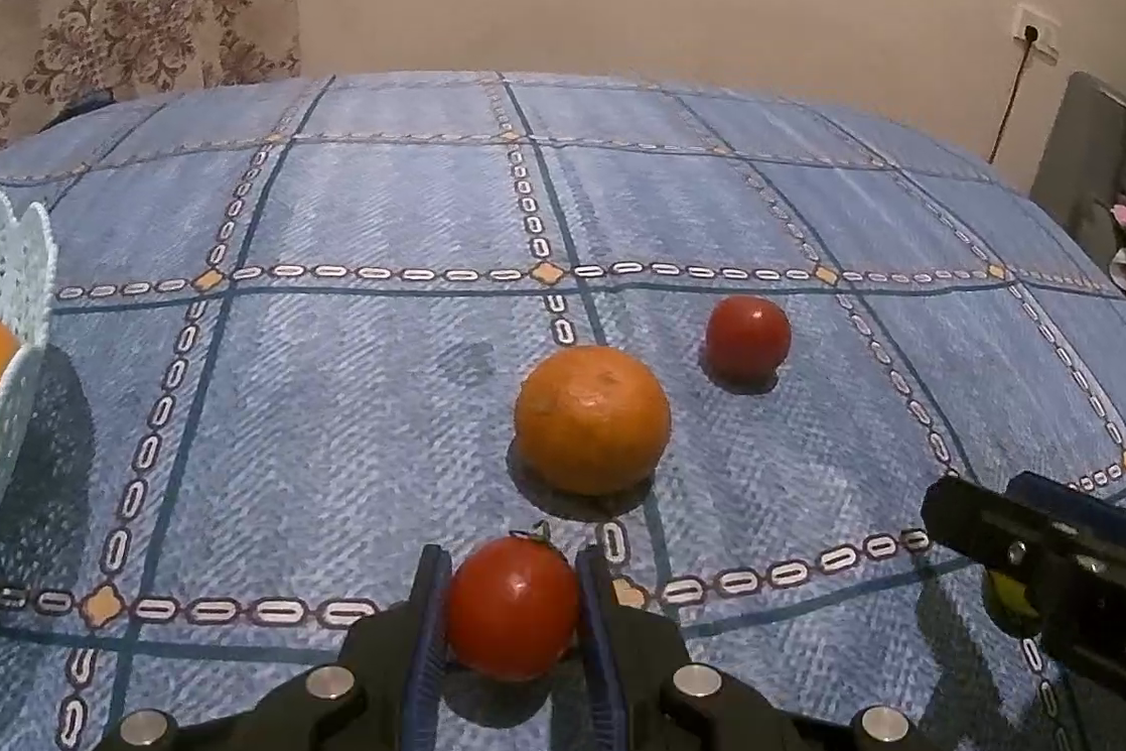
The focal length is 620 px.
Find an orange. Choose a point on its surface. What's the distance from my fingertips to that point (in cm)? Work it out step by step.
Where the fingertips would meet: pixel (507, 573), depth ≈ 13.1 cm
Orange: pixel (590, 411), depth ≈ 14.5 cm
Ahead = object depth - fingertip depth = 14.5 - 13.1 = 1.4 cm
Right of the fingertips ≈ 1.9 cm
Down from the fingertips ≈ -3.5 cm
Straight-line distance = √(ahead² + right² + down²) = √(1.4² + 1.9² + (-3.5)²) = 4.2 cm
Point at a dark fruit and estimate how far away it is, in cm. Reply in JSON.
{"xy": [517, 594], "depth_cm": 10.5}
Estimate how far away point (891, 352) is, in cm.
21.4
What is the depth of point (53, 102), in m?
0.402
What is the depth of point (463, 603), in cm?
10.6
